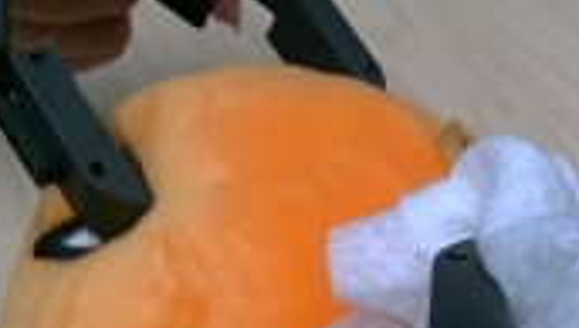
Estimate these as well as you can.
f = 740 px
1. depth of the surface at (502, 316)
(Unit: centimeters) Roughly is fine. Write numbers in words.
eight centimetres
2. closest to cam between the surface at (492, 99) and the surface at (11, 123)?
the surface at (11, 123)
3. Measure the straight-line distance from the surface at (502, 316) to the surface at (11, 123). (Unit: centimeters) Roughly is fine. Write numbers in words.
twelve centimetres
